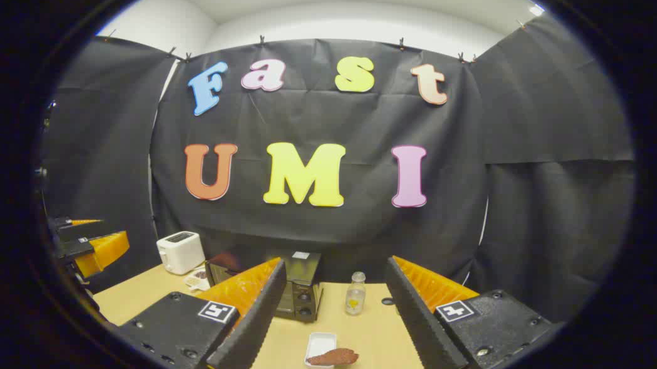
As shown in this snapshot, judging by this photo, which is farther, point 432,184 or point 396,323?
point 432,184

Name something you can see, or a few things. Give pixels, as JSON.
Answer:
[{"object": "small white tray", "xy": [319, 345]}]

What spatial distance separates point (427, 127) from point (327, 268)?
88.9 centimetres

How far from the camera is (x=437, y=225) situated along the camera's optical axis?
0.823m

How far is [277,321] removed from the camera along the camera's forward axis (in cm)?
46.7

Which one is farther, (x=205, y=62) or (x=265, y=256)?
(x=205, y=62)

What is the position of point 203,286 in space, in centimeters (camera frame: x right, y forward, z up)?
(-48.2, 56.1, -44.2)

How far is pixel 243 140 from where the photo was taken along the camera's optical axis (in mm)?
878

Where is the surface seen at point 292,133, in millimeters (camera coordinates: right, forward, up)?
(-170, 893, 266)

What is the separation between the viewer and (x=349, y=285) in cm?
73.1

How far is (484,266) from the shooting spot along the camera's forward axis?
693 millimetres

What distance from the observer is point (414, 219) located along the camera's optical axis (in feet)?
2.738

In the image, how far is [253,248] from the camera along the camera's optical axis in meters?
0.665

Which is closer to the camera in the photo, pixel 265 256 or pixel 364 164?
pixel 265 256

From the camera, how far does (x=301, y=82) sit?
0.887 metres

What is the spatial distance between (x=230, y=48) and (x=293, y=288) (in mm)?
1453

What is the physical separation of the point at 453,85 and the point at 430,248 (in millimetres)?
989

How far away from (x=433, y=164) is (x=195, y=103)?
4.328 feet
